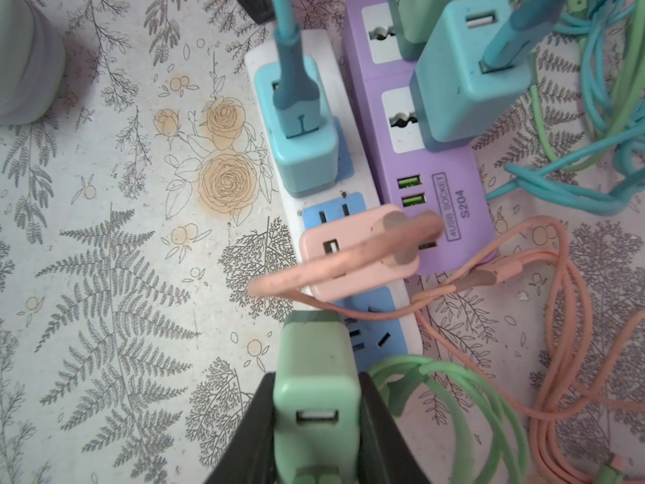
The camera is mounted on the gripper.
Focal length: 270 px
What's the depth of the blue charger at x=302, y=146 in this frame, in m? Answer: 0.100 m
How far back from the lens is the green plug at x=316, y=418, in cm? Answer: 7.7 cm
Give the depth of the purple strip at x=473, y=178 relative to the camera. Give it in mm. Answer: 144 mm
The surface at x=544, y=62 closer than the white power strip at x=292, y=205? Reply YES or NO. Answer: NO
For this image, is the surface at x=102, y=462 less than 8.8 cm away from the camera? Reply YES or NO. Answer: NO
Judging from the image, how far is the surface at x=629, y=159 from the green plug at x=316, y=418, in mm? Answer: 225 mm
